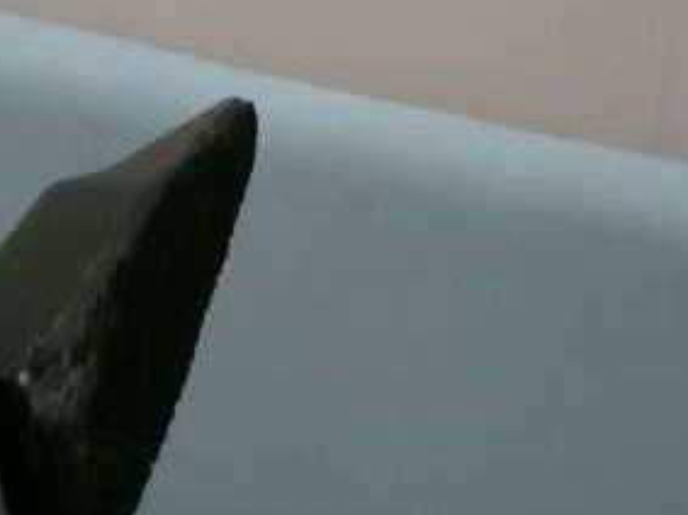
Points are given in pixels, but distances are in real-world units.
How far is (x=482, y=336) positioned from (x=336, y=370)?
0.070m

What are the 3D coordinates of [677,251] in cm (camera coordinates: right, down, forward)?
(14.2, -0.1, 31.9)

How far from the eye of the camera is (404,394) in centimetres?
36.8

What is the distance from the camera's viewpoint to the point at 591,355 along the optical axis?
336mm

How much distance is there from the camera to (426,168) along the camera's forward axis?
354 millimetres

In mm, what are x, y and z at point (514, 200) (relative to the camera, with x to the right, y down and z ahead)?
(75, -18, 340)

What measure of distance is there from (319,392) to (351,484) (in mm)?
37

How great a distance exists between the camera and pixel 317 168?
0.367 meters

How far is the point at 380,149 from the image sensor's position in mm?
361

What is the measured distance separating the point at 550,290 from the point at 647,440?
0.214ft

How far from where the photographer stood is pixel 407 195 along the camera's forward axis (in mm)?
355

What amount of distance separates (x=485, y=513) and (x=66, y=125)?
0.242 m

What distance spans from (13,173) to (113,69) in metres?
0.061

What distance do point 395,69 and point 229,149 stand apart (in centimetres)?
72.2

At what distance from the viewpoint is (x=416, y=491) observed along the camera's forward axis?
37.5 cm

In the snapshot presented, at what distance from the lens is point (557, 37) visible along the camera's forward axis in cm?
76.2

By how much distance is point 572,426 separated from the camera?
0.344m

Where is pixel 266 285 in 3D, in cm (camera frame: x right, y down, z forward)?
(-3.4, 0.9, 38.3)
